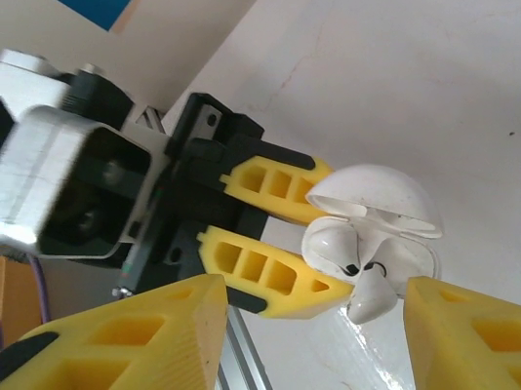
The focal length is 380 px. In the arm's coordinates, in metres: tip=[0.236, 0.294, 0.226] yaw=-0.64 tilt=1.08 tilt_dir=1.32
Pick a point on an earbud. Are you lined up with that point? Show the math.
Earbud: pixel (374, 296)
Going straight down, the gripper lands at: (364, 303)
Gap right in the image ≈ 0.002 m
Gap up in the image ≈ 0.002 m
Image right, in the arm's axes = (cos(yaw), sin(yaw)) = (cos(-0.64), sin(-0.64)) = (0.802, -0.597)
Image up, in the arm's axes = (-sin(yaw), cos(yaw)) = (0.597, 0.802)
Move = gap right × image right + gap up × image up = 0.002 × (0.802, -0.597) + 0.002 × (0.597, 0.802) = (0.003, 0.000) m
Goal = tip + move = (0.236, 0.294) + (0.003, 0.000) = (0.239, 0.294) m
Length of the move = √(0.003² + 0.000²) = 0.003 m
Lined up (within 0.02 m)? 0.003 < 0.02, so yes
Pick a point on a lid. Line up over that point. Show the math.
Lid: pixel (380, 197)
Going straight down, the gripper lands at: (364, 303)
Gap right in the image ≈ 0.009 m
Gap up in the image ≈ 0.030 m
Image right, in the arm's axes = (cos(yaw), sin(yaw)) = (cos(-0.64), sin(-0.64)) = (0.802, -0.597)
Image up, in the arm's axes = (-sin(yaw), cos(yaw)) = (0.597, 0.802)
Move = gap right × image right + gap up × image up = 0.009 × (0.802, -0.597) + 0.030 × (0.597, 0.802) = (0.025, 0.019) m
Goal = tip + move = (0.236, 0.294) + (0.025, 0.019) = (0.261, 0.313) m
Length of the move = √(0.025² + 0.019²) = 0.031 m
Already lined up (within 0.02 m)? 0.031 ≥ 0.02, so no
